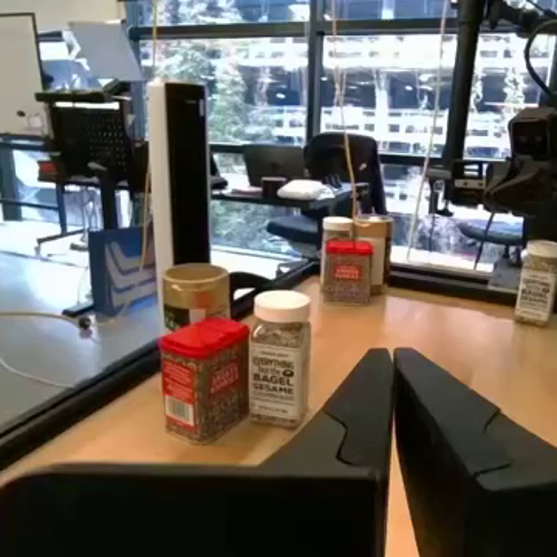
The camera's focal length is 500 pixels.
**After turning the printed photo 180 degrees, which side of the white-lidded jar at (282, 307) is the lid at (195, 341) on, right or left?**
Right

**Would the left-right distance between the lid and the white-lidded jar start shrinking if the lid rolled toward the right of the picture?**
Yes

